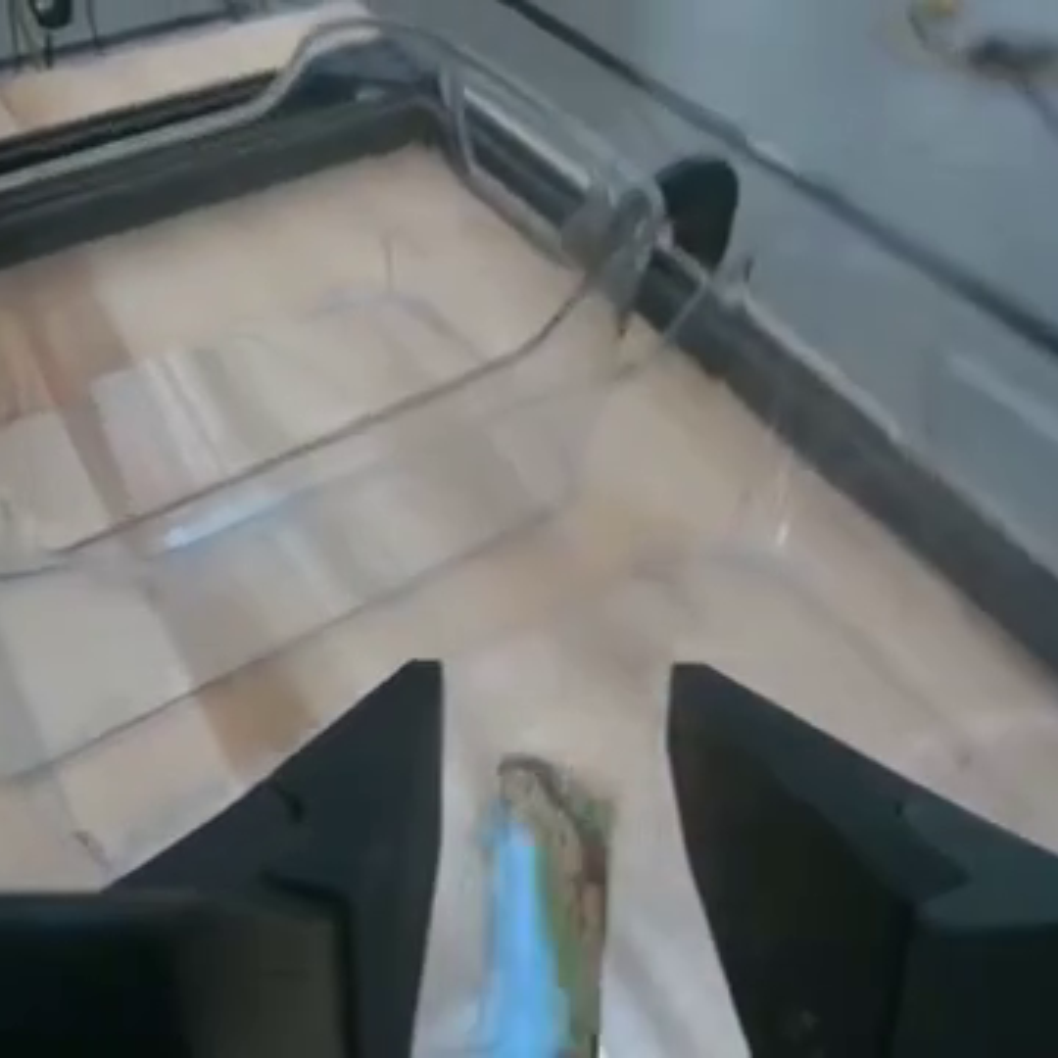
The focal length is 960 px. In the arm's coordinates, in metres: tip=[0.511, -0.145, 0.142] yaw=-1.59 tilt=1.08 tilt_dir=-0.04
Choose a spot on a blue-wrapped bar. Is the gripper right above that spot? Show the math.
Blue-wrapped bar: pixel (524, 880)
Where the gripper would land: (494, 1020)
Offset right in the picture ≈ 0.008 m
Offset up in the picture ≈ 0.031 m
Picture right, in the arm's axes = (cos(yaw), sin(yaw)) = (cos(-1.59), sin(-1.59)) = (-0.019, -1.000)
Picture up, in the arm's axes = (-sin(yaw), cos(yaw)) = (1.000, -0.019)
Move = offset right · picture right + offset up · picture up = 0.008 · (-0.019, -1.000) + 0.031 · (1.000, -0.019) = (0.031, -0.009) m
Target = tip + move = (0.511, -0.145) + (0.031, -0.009) = (0.542, -0.154) m
Length of the move = √(0.031² + (-0.009)²) = 0.032 m
Lined up (within 0.02 m)? 0.032 ≥ 0.02, so no
